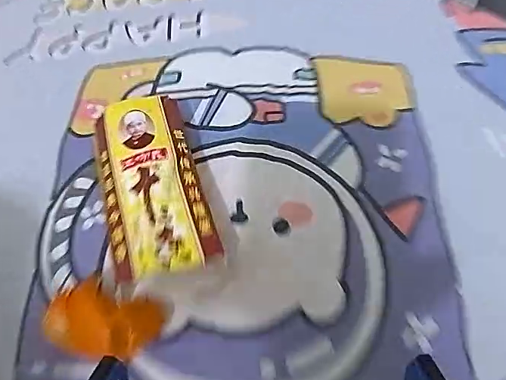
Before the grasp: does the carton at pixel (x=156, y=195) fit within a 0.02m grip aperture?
nope
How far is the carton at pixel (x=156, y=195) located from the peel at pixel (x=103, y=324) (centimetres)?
7.2cm or so.
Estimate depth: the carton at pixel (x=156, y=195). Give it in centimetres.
It's about 23.7cm away.
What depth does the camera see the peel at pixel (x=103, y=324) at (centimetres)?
21.1cm from the camera.
